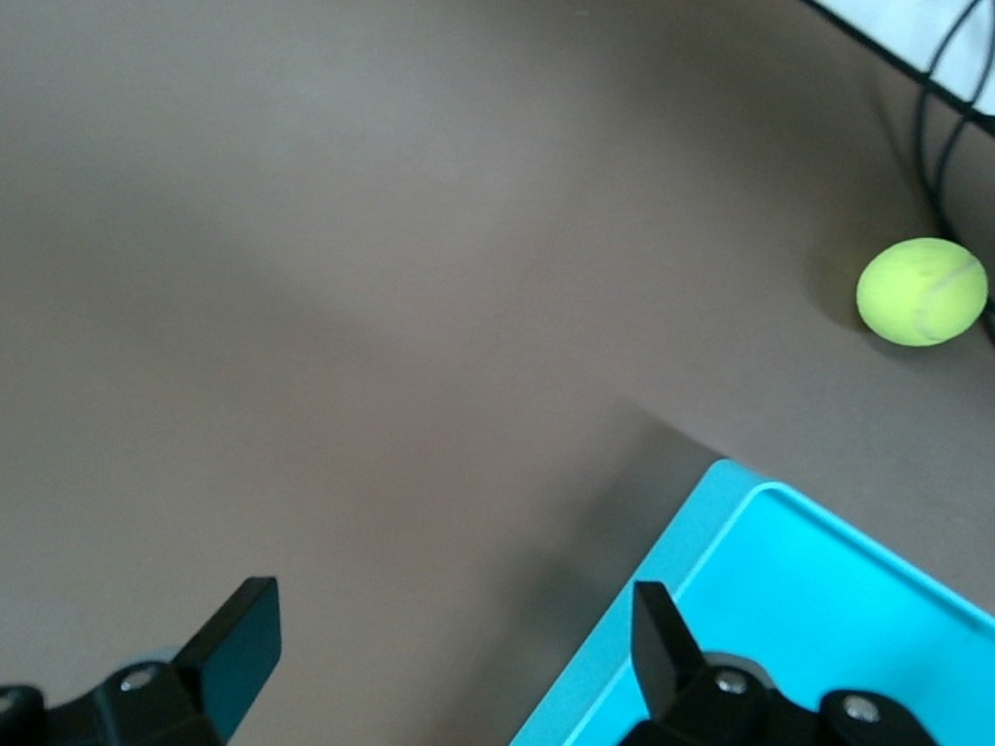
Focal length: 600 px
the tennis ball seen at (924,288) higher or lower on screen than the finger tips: higher
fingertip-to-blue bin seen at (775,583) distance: 14 in
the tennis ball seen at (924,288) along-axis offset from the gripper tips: 8 in
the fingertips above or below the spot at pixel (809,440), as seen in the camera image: below
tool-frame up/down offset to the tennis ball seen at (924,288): up: 4 in
